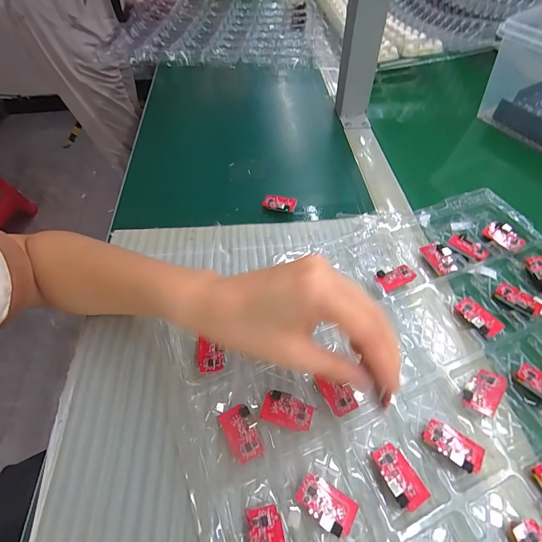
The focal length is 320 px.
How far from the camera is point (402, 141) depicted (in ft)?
2.07

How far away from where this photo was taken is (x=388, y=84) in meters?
0.63

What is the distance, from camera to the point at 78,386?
0.837ft

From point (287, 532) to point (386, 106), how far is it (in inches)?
25.68

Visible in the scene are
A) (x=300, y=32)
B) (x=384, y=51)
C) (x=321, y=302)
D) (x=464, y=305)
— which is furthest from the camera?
(x=300, y=32)

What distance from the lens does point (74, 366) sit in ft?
0.86

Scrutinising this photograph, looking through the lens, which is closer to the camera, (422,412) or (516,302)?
(422,412)

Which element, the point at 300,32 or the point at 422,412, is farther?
the point at 300,32

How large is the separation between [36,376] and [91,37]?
1.03 meters

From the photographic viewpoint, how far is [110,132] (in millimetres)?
976

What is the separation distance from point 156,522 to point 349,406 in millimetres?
145

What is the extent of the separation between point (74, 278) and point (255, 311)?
0.17 m

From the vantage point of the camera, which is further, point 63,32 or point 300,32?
point 63,32

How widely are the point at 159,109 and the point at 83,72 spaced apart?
347mm

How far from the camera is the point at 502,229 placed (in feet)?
1.11

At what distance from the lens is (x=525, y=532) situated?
190 millimetres

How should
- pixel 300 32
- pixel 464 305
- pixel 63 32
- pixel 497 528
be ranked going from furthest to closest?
1. pixel 63 32
2. pixel 300 32
3. pixel 464 305
4. pixel 497 528

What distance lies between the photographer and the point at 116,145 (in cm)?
101.6

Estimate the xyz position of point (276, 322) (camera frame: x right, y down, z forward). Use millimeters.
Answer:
(3, 27, 172)

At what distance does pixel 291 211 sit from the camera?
0.36 metres

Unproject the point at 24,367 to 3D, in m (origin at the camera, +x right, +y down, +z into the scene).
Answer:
(-0.821, 0.323, 1.080)

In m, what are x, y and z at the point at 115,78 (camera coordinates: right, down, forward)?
(-0.437, -0.541, 0.911)

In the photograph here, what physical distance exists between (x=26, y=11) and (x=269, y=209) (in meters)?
0.83
